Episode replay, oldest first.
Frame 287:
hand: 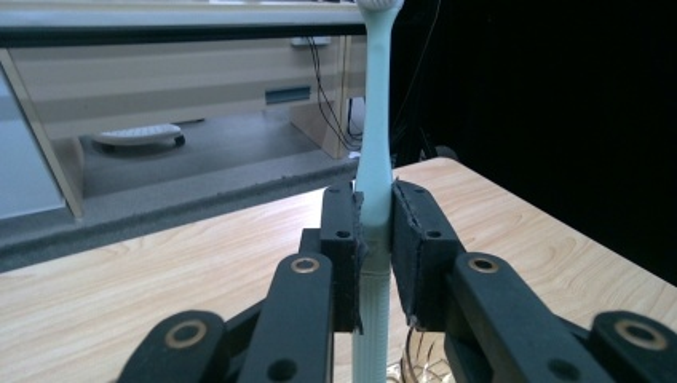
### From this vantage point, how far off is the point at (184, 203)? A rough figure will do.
Approx. 5 feet

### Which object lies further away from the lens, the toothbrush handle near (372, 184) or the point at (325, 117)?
The point at (325, 117)

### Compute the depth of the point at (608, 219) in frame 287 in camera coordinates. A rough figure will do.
Approx. 3 feet

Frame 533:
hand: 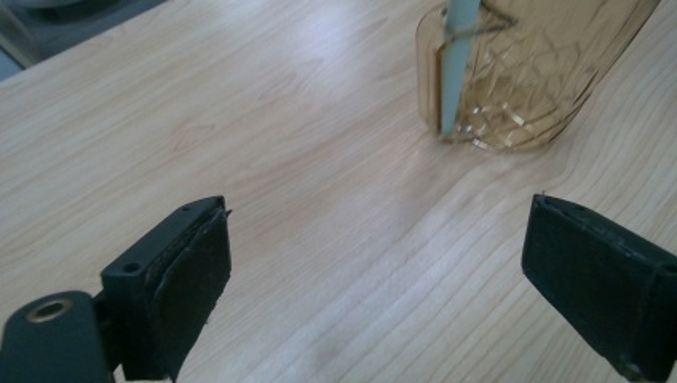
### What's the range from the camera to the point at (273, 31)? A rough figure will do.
Approx. 1 foot

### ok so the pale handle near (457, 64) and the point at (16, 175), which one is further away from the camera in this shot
The point at (16, 175)

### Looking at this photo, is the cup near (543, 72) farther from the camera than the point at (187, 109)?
No

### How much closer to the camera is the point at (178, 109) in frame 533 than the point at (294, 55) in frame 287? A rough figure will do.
4 feet

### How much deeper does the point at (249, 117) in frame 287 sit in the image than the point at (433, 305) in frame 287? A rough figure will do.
Approx. 7 feet

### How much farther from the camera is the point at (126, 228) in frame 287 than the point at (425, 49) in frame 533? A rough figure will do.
4 feet

